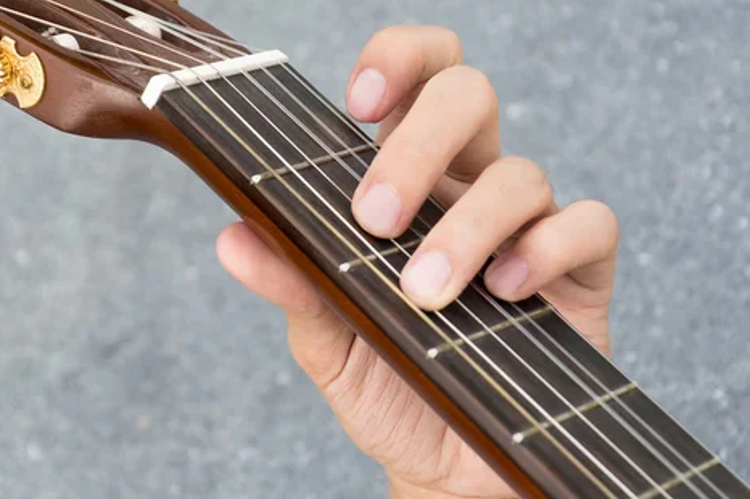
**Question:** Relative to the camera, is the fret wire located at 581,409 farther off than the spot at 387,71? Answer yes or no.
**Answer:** No

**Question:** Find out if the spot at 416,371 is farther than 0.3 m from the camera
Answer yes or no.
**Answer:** Yes

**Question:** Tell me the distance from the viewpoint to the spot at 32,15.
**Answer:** 0.619 m

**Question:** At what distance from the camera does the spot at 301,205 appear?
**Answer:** 0.578 m

